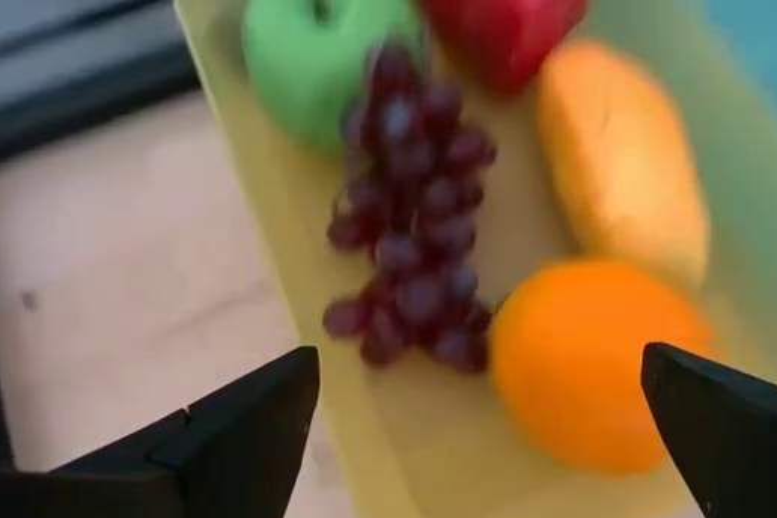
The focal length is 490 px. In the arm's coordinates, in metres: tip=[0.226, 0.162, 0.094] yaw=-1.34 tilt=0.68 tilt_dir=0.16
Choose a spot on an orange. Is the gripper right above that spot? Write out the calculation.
Orange: at (585, 313)
Spot straight below the gripper: (448, 398)
Error right in the image ≈ 0.038 m
Error up in the image ≈ 0.020 m
Image right, in the arm's axes = (cos(yaw), sin(yaw)) = (cos(-1.34), sin(-1.34)) = (0.229, -0.973)
Image up, in the arm's axes = (-sin(yaw), cos(yaw)) = (0.973, 0.229)
Move = error right · image right + error up · image up = 0.038 · (0.229, -0.973) + 0.020 · (0.973, 0.229) = (0.028, -0.032) m
Target = tip + move = (0.226, 0.162) + (0.028, -0.032) = (0.254, 0.130) m
Distance to move = √(0.028² + (-0.032)²) = 0.043 m
Lined up (within 0.02 m)? 0.043 ≥ 0.02, so no
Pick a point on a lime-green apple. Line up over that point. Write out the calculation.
Lime-green apple: at (309, 38)
Spot straight below the gripper: (448, 398)
Error right in the image ≈ -0.055 m
Error up in the image ≈ 0.122 m
Image right, in the arm's axes = (cos(yaw), sin(yaw)) = (cos(-1.34), sin(-1.34)) = (0.229, -0.973)
Image up, in the arm's axes = (-sin(yaw), cos(yaw)) = (0.973, 0.229)
Move = error right · image right + error up · image up = -0.055 · (0.229, -0.973) + 0.122 · (0.973, 0.229) = (0.106, 0.081) m
Target = tip + move = (0.226, 0.162) + (0.106, 0.081) = (0.332, 0.243) m
Distance to move = √(0.106² + 0.081²) = 0.133 m
Lined up already (within 0.02 m)? 0.133 ≥ 0.02, so no
